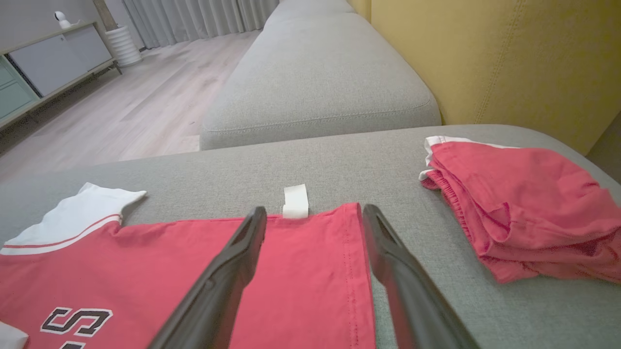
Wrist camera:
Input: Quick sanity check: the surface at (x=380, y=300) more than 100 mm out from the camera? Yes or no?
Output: Yes
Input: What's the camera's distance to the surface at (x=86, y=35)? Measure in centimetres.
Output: 204.1 cm
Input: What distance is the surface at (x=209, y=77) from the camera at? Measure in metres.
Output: 1.897 m
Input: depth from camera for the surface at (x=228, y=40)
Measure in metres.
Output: 2.875 m
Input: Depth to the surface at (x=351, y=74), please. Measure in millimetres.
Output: 575 mm
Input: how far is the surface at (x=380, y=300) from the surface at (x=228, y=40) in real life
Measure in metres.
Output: 3.493 m
